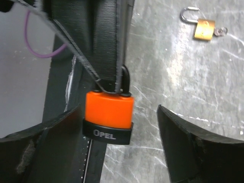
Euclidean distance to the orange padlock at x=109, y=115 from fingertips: 1.2 in
